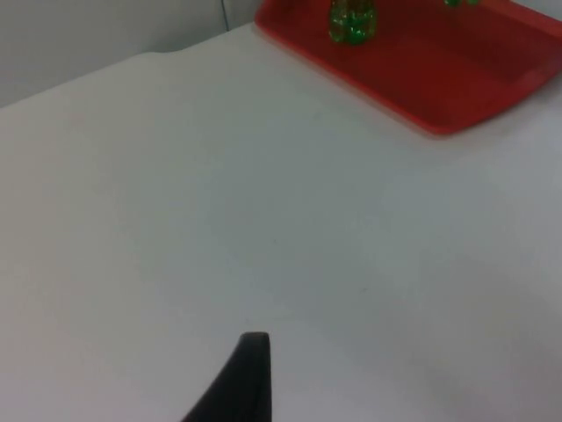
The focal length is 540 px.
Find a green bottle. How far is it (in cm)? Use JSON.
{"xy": [352, 17], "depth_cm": 67.0}
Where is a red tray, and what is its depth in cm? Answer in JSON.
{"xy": [445, 66], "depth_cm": 64.4}
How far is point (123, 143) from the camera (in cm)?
61.5
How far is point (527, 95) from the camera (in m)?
0.602
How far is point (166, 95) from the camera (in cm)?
66.8
